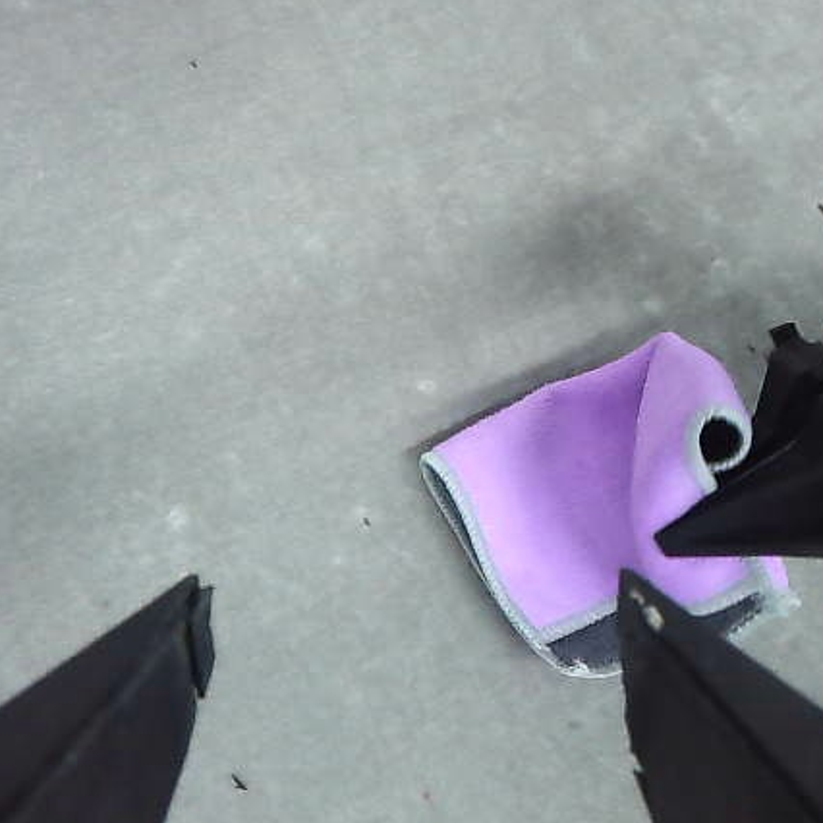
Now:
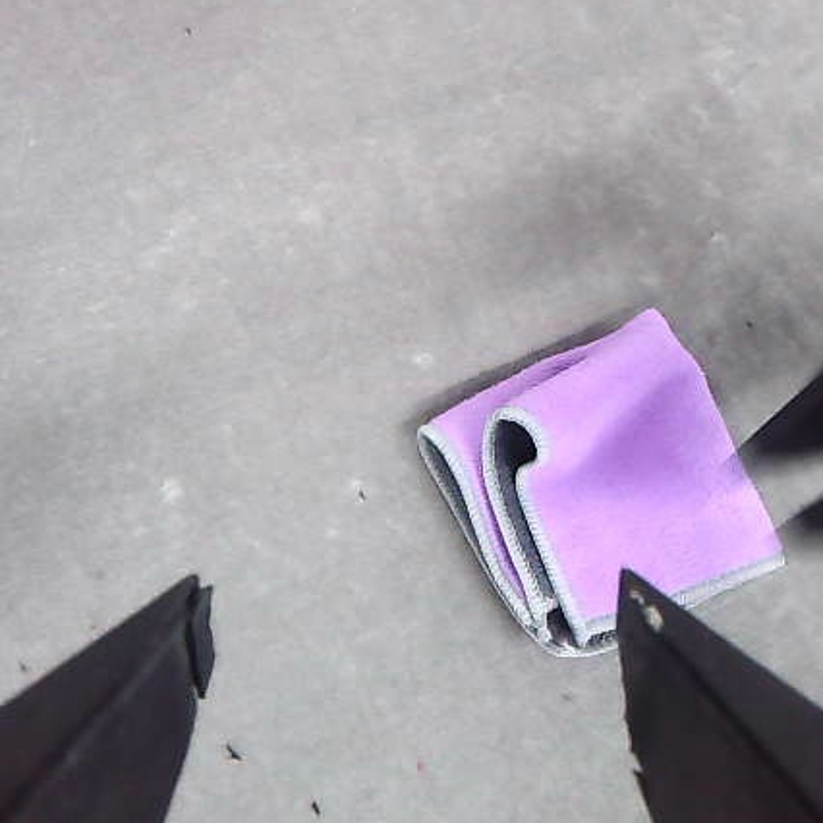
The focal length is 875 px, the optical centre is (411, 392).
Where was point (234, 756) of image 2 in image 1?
[240, 786]
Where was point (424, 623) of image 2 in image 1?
[429, 650]
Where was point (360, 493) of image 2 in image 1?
[365, 520]
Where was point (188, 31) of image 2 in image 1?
[193, 65]
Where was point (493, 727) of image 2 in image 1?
[500, 755]
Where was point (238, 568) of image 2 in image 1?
[243, 597]
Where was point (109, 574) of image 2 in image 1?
[115, 603]
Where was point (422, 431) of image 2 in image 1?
[424, 459]
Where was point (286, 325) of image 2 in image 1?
[291, 353]
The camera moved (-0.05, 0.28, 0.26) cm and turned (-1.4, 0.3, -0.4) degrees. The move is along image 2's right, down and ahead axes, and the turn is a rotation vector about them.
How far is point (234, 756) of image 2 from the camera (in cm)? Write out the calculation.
Same point in image 1: (240, 786)
Lens distortion: small
With the camera's turn undone = (240, 786) rotated by (1.4, -0.3, 0.4) degrees = (234, 760)
Parallax in y = 760 - 756 = 4 px, too small to triangulate
Depth by eye ≈ 34.6 cm
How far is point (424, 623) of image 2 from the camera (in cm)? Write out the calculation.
Same point in image 1: (429, 650)
Lens distortion: small
With the camera's turn undone = (429, 650) rotated by (1.4, -0.3, 0.4) degrees = (423, 627)
Parallax in y = 627 - 623 = 4 px, too small to triangulate
Depth by eye ≈ 37.5 cm
